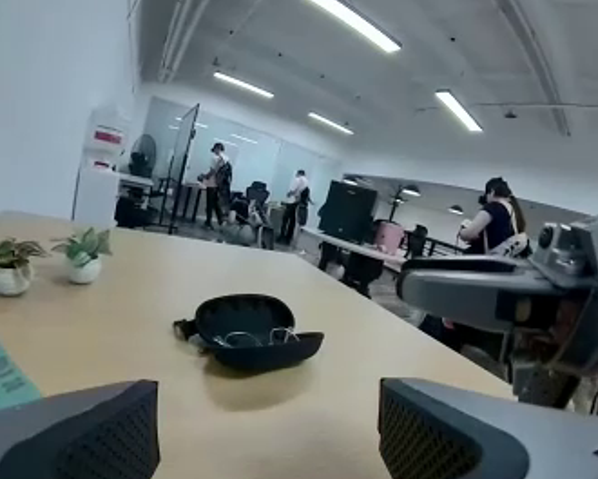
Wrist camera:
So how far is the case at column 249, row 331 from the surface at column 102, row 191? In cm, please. 196.8
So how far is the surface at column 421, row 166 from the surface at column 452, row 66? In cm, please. 189.9
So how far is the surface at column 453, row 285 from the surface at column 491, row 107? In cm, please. 559.4
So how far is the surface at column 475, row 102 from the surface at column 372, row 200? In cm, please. 372.1
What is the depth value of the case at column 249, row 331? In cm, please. 38.1
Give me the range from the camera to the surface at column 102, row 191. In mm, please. 1703
